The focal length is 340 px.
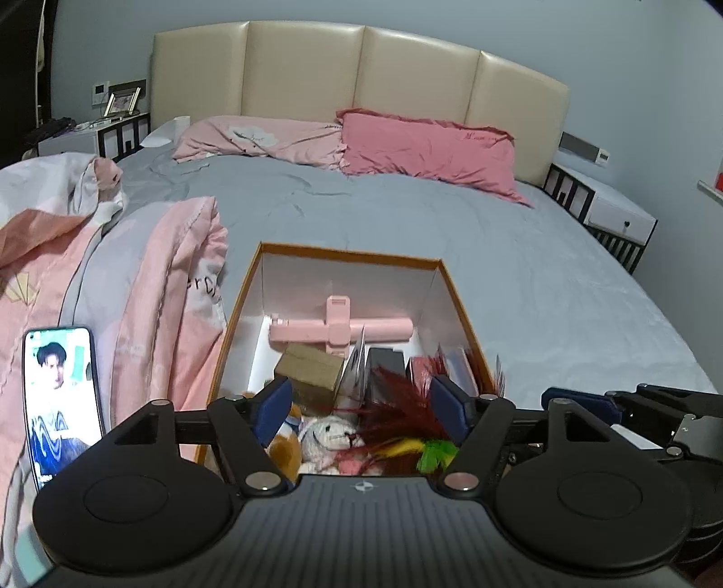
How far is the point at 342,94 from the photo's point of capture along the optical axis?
3.894ft

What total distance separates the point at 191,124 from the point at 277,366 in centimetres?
137.3

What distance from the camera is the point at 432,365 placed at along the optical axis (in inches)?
11.66

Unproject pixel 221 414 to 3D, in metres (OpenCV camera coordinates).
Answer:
(-0.040, 0.033, 0.086)

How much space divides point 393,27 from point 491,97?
50.7 cm

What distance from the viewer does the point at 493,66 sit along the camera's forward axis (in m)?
1.07

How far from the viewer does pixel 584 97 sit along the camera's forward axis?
115.6 cm

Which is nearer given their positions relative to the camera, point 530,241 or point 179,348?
point 179,348

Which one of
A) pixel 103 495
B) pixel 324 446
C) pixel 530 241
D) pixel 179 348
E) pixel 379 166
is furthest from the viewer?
pixel 379 166

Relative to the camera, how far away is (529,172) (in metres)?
1.36

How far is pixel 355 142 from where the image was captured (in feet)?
3.64

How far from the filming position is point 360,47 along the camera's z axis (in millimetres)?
1070

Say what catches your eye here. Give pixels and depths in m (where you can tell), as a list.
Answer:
- orange-edged box (344, 250)
- grey bed (520, 272): 0.669 m
- pink selfie stick (339, 329): 0.391 m
- dark block (386, 363): 0.300 m
- rumpled pink duvet (167, 290): 0.306 m
- white plush toy (328, 437): 0.269 m

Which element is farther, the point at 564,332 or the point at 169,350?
the point at 564,332

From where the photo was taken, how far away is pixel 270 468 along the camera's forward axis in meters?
0.06

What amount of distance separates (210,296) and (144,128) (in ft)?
4.59

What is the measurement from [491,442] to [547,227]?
42.22 inches

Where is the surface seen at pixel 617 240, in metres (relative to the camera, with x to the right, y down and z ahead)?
(1.173, -0.270, 1.207)
